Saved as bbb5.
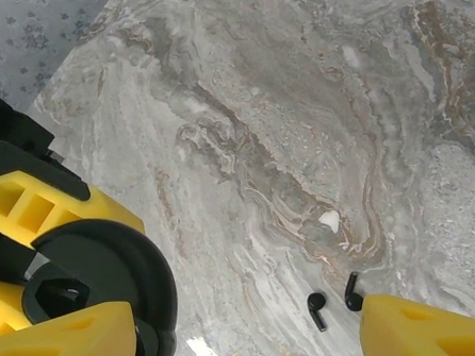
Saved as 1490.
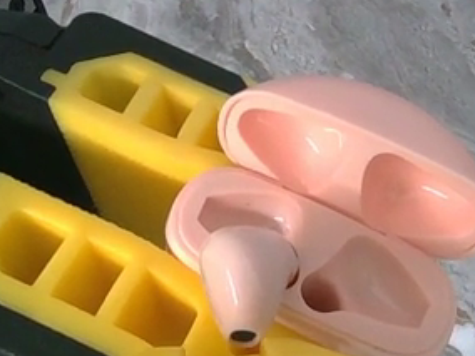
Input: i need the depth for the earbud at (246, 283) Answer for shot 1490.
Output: That's 0.088 metres.
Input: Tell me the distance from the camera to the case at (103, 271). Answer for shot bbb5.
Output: 0.119 metres, roughly.
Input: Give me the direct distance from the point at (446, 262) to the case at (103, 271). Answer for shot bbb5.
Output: ~0.312 metres
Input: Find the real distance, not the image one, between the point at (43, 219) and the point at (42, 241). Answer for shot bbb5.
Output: It comes to 0.013 metres.
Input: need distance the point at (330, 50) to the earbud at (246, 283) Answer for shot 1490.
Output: My estimate is 0.388 metres.
